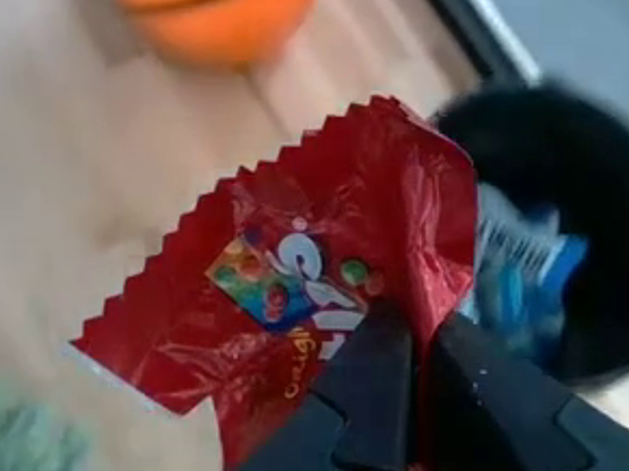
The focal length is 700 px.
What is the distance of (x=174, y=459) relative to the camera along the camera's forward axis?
1.215 feet

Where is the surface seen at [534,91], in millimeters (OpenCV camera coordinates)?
(107, -70, 334)

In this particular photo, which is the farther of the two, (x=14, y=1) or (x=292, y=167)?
(x=14, y=1)

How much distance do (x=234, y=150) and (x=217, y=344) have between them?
307 millimetres

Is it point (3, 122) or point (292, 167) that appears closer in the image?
point (292, 167)

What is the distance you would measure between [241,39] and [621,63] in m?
1.354

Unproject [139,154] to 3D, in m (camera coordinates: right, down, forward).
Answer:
(-0.099, -0.047, 0.413)

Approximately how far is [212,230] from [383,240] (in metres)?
0.032

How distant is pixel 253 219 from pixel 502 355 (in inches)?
2.08

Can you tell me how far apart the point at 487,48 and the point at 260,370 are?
37.9cm

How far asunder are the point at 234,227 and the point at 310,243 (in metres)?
0.015

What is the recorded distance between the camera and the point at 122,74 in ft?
1.393

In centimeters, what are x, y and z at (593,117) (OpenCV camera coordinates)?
(13.8, -5.8, 33.8)

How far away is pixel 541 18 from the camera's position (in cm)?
150.0

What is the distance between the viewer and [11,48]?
41.9 centimetres

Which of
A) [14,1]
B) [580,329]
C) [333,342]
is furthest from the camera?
[14,1]

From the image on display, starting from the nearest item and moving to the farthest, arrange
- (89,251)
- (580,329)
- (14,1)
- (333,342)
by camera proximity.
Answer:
(333,342) → (580,329) → (89,251) → (14,1)

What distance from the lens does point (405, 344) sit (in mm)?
90

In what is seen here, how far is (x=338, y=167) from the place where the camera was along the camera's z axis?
0.115 m

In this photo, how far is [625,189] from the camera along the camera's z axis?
34.7cm

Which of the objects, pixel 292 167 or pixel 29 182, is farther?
pixel 29 182

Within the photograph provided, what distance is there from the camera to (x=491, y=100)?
1.089 feet

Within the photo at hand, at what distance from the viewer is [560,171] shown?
0.371 m
